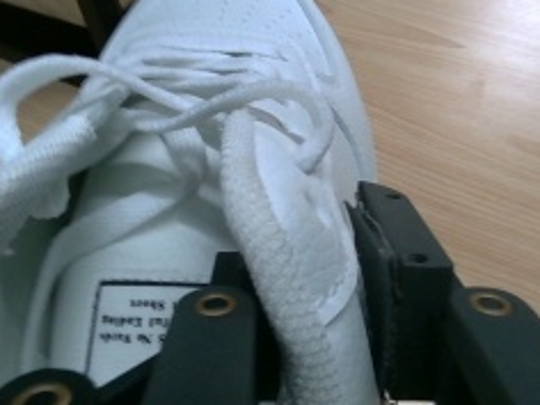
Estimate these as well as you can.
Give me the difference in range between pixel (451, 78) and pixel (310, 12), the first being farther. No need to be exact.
Close to 5 centimetres.
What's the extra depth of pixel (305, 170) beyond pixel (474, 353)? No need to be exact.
Roughly 3 centimetres.
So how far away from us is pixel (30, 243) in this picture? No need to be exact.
Somewhere near 9 centimetres.
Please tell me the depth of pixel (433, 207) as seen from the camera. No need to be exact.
The depth is 20 centimetres.
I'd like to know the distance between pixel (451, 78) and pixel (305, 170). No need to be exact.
That's roughly 17 centimetres.
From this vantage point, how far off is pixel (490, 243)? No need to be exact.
Its depth is about 19 centimetres.
